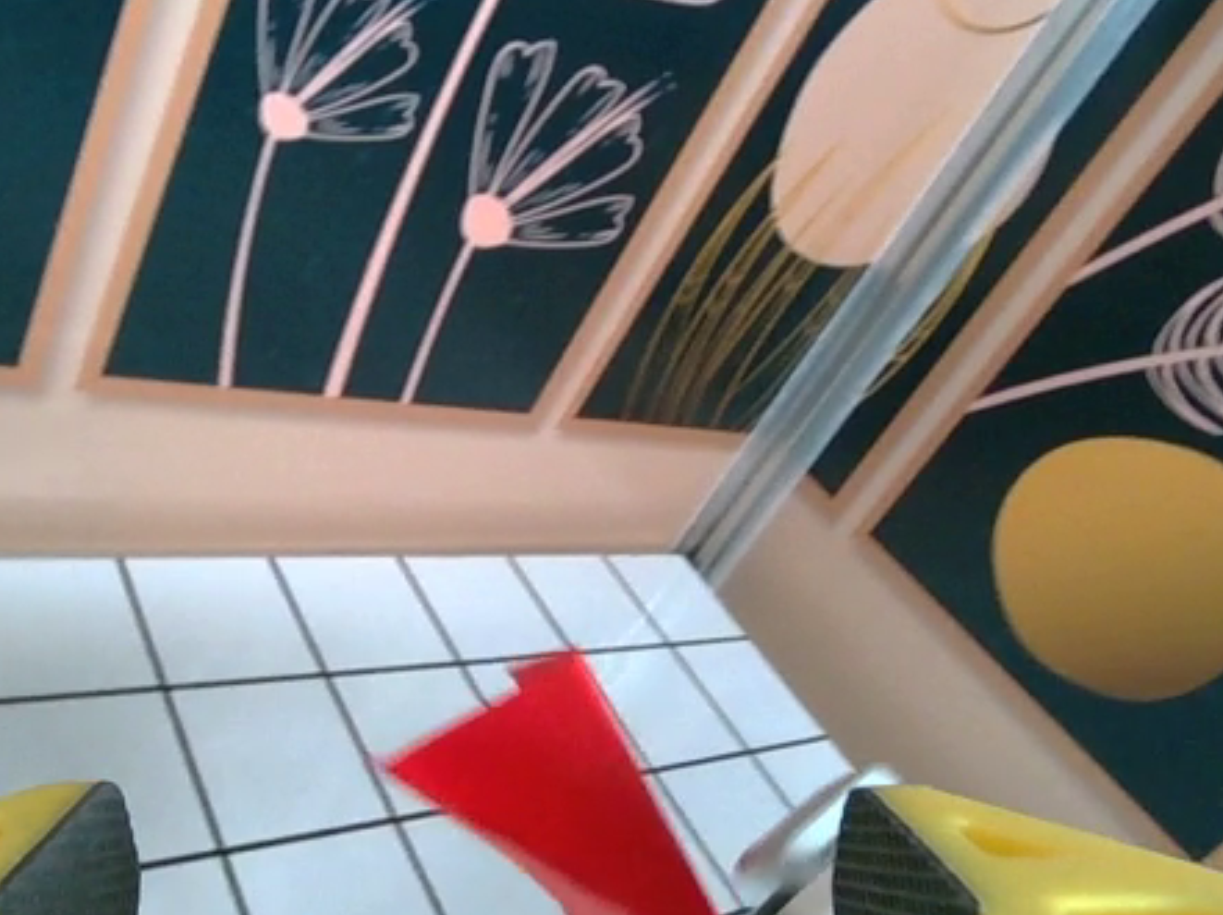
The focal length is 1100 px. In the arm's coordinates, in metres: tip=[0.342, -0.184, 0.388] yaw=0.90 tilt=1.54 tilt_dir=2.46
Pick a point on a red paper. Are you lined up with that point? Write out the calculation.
Red paper: pixel (539, 774)
Going straight down, the gripper lands: below the image
Gap right in the image ≈ 0.092 m
Gap up in the image ≈ 0.177 m
Image right, in the arm's axes = (cos(yaw), sin(yaw)) = (cos(0.90), sin(0.90)) = (0.622, 0.783)
Image up, in the arm's axes = (-sin(yaw), cos(yaw)) = (-0.783, 0.622)
Move = gap right × image right + gap up × image up = 0.092 × (0.622, 0.783) + 0.177 × (-0.783, 0.622) = (-0.081, 0.182) m
New position = tip + move = (0.342, -0.184) + (-0.081, 0.182) = (0.261, -0.002) m
Distance to move = √((-0.081)² + 0.182²) = 0.199 m
Lined up (within 0.02 m)? 0.199 ≥ 0.02, so no
